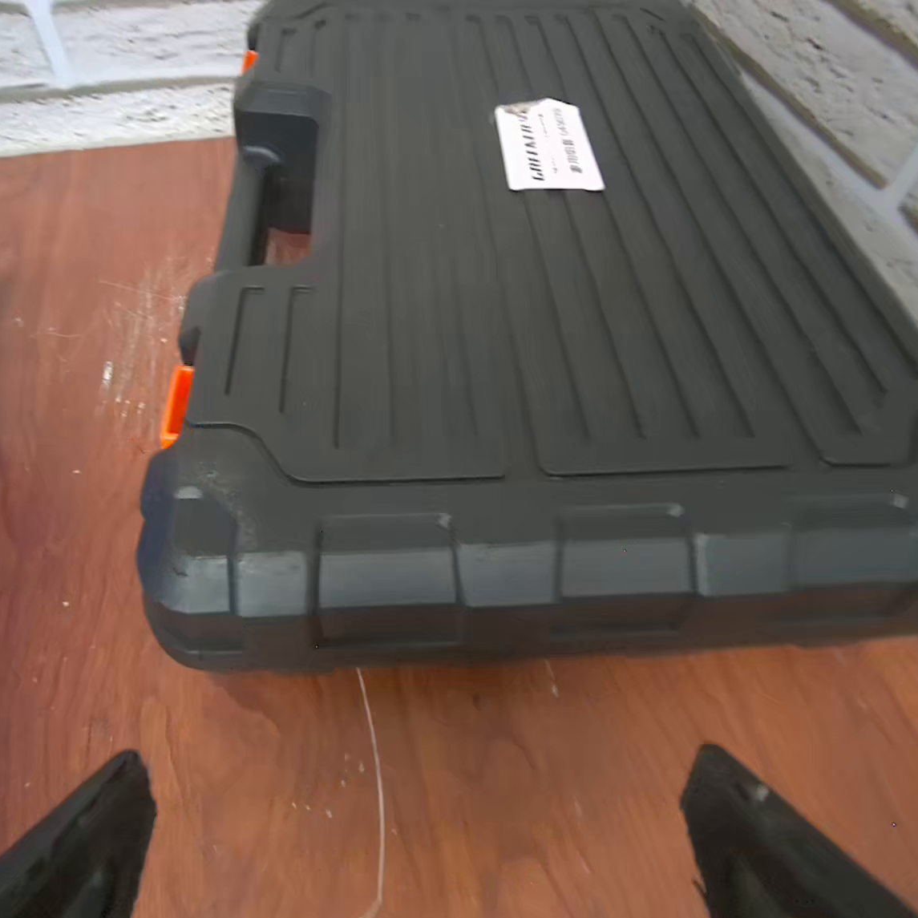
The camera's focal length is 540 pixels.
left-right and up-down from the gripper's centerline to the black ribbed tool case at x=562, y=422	right: 4.7 centimeters, up: 2.5 centimeters
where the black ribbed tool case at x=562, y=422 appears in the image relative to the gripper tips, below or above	above
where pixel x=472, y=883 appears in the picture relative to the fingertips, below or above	below
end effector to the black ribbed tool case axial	9.3 centimeters
